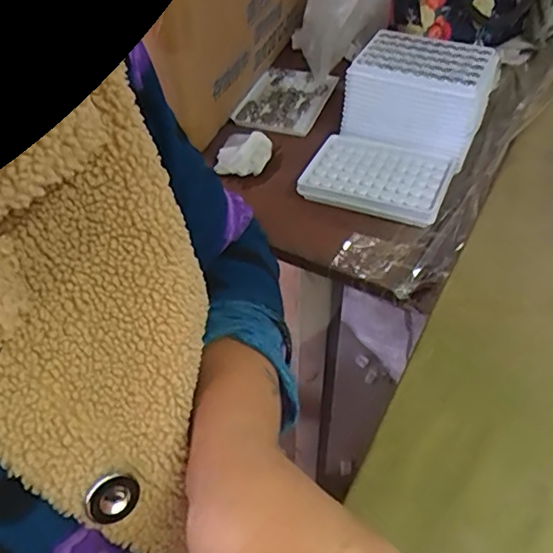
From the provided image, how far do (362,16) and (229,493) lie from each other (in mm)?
622

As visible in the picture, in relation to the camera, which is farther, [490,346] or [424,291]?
[424,291]

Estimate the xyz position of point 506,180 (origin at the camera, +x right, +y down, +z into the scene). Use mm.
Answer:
(199, -83, 500)

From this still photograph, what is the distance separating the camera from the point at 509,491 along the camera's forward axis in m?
0.318

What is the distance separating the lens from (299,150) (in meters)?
0.610

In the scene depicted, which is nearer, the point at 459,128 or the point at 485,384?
the point at 485,384

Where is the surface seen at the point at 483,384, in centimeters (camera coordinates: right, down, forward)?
(13.1, 6.8, 36.6)

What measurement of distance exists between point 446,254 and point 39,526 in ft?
1.216

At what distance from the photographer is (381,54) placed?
56.7 centimetres

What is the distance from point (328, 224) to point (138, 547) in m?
0.329

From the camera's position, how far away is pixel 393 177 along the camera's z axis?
54.0 centimetres

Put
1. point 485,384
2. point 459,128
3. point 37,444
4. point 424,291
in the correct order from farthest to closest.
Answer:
1. point 459,128
2. point 424,291
3. point 485,384
4. point 37,444

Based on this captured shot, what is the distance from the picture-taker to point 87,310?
0.830 feet

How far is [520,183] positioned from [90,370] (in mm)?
395

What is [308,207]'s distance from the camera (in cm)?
54.4

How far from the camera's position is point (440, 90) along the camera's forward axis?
1.753 ft

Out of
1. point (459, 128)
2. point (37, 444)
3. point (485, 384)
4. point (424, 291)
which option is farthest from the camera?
point (459, 128)

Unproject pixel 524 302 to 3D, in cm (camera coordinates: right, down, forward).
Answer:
(17.1, 1.8, 40.0)

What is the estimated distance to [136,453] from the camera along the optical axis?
0.864ft

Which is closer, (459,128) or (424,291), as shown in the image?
(424,291)

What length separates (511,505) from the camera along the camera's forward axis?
1.021 ft

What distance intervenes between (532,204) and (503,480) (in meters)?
0.242
